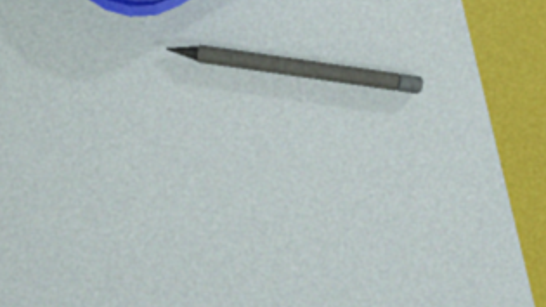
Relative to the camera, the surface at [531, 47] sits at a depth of 0.31 m.
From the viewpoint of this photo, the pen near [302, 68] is 0.30 m away.
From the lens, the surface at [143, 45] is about 0.30 m away.
